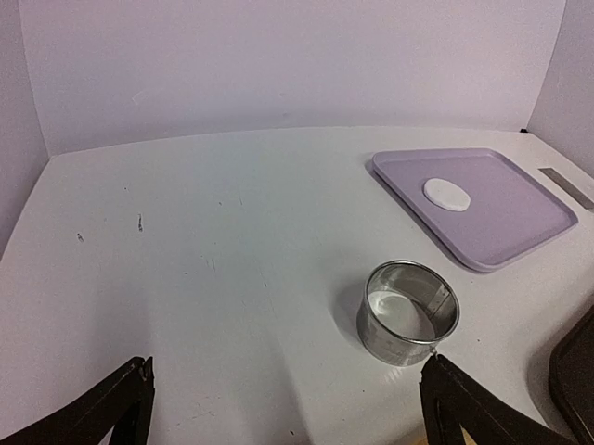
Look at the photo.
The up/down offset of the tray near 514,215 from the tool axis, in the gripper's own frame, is 2.4 inches down.
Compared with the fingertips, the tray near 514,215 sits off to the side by 12.0 inches to the right.
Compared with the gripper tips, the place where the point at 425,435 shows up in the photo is lower.
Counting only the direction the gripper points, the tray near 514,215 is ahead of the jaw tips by 10.1 inches.
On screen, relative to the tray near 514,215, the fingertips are lower.
